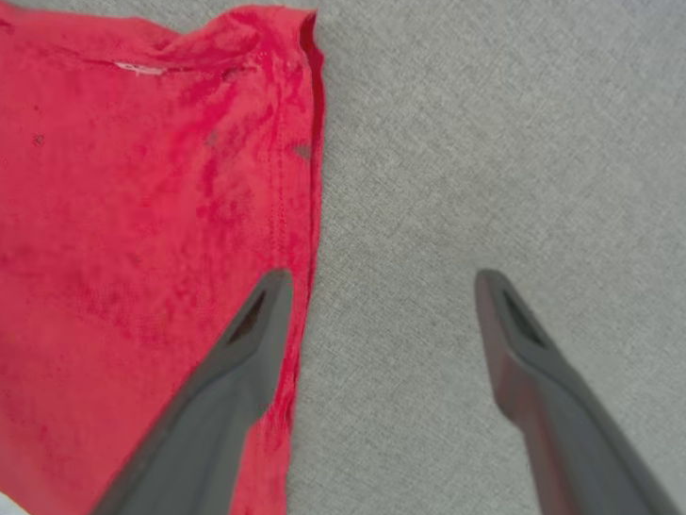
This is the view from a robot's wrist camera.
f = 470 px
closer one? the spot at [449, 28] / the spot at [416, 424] spot at [449, 28]
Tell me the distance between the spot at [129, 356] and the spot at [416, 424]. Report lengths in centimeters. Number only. 14.6
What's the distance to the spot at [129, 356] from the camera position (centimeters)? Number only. 21.6
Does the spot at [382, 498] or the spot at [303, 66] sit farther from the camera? spot at [382, 498]
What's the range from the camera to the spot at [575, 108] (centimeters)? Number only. 22.2
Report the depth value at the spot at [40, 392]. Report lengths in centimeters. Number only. 21.5
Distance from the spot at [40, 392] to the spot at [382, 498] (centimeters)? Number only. 17.8
